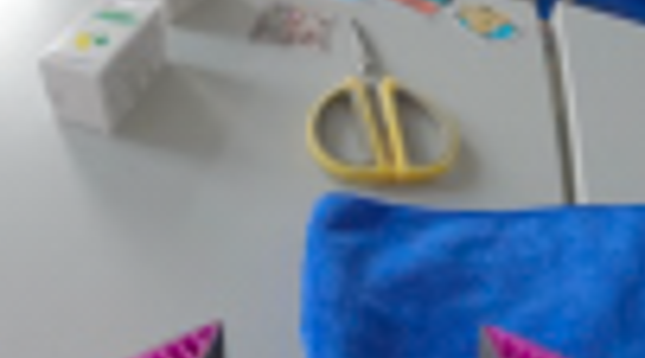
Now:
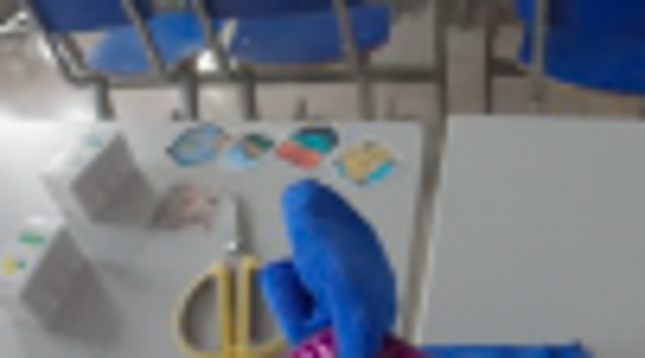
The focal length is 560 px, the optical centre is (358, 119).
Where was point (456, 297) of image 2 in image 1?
[605, 149]
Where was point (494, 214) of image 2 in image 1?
[620, 88]
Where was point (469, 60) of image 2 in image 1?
hidden
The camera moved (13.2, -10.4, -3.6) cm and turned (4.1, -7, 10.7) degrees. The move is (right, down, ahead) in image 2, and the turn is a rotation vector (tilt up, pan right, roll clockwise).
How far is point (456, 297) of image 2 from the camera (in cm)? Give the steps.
Same point in image 1: (605, 149)
Lens distortion: too large to triangulate
Estimated depth ≈ 33.9 cm
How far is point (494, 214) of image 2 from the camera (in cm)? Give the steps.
Same point in image 1: (620, 88)
Lens distortion: too large to triangulate
Estimated depth ≈ 39.0 cm
